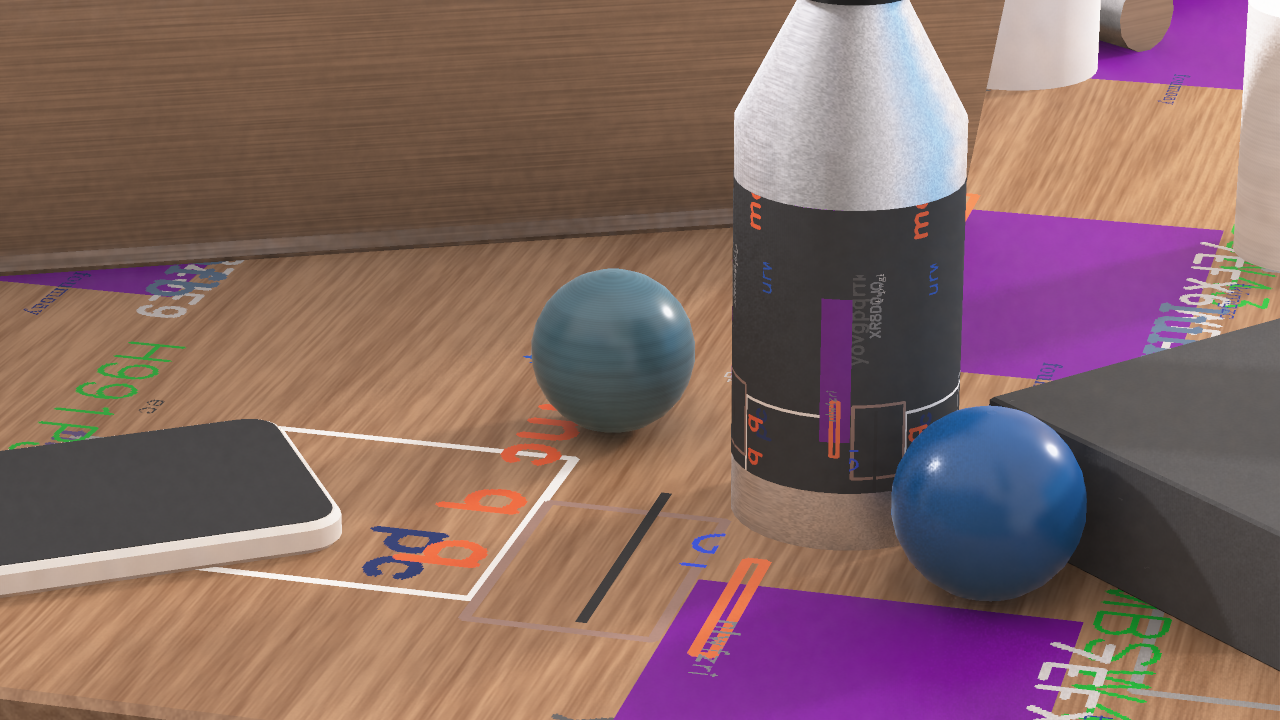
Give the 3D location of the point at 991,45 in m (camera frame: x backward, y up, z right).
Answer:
(-1.052, 0.093, 0.104)

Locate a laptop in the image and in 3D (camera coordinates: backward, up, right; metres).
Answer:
(383, 122), at (-1.031, 0.069, -0.074)

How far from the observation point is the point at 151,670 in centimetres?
80.3

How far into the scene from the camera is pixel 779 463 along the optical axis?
861 millimetres

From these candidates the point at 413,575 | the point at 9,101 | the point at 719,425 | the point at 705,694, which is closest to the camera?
the point at 705,694

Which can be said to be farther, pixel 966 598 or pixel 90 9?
pixel 90 9

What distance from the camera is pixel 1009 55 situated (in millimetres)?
1217

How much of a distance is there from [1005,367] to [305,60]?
215mm

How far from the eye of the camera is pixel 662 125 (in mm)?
1052

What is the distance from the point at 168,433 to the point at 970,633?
0.22 m

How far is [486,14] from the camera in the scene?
1007mm

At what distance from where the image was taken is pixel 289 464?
893 millimetres

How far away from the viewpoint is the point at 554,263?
1058 mm

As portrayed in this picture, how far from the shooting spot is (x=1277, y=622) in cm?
79.8

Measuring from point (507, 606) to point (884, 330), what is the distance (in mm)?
110

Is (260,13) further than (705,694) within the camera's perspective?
Yes

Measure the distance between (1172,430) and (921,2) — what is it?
22.7 cm

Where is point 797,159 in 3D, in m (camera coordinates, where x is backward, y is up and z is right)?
(-0.832, 0.047, 0.037)
